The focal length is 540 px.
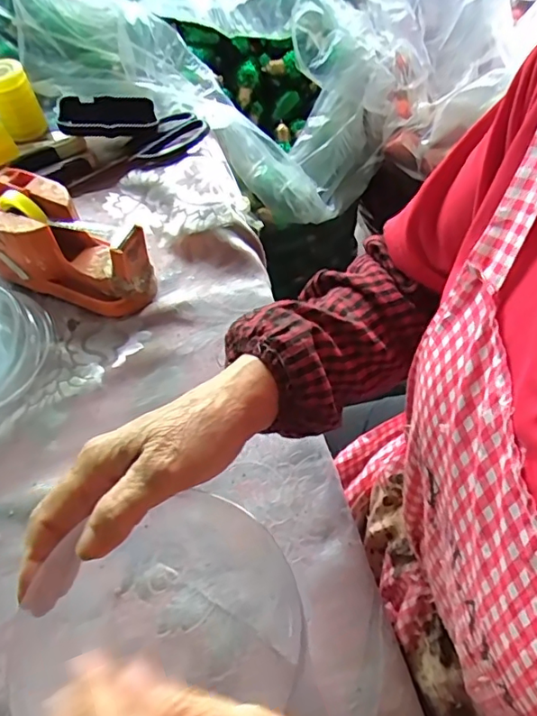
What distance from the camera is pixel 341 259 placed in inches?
43.65

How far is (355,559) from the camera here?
39.3cm

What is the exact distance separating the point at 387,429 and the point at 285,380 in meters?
0.208

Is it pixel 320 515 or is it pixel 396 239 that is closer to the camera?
pixel 396 239

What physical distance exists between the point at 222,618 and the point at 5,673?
0.147 meters

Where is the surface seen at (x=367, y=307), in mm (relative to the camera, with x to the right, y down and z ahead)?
(67, -34, 359)

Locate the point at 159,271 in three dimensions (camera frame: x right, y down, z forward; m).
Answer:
(-0.109, -0.087, 0.546)

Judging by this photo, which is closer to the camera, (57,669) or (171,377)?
(57,669)

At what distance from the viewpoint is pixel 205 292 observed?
0.525 metres

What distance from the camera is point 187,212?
554mm

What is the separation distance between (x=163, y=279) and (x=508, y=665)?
0.433m

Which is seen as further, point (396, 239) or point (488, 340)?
point (396, 239)

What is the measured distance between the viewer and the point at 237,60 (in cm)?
88.5

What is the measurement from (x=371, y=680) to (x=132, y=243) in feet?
1.229

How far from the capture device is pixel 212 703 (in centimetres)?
20.6

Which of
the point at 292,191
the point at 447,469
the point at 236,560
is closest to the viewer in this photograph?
the point at 447,469

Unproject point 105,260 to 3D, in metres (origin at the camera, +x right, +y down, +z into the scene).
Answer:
(-0.151, -0.091, 0.506)

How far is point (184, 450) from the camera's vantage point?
265 mm

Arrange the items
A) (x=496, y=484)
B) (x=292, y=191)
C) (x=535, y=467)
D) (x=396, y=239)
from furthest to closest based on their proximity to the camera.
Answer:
(x=292, y=191), (x=396, y=239), (x=496, y=484), (x=535, y=467)

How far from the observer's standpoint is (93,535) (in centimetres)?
25.6

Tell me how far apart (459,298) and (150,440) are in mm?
164

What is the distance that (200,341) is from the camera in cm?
49.7

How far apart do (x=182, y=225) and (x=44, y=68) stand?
33.7 centimetres
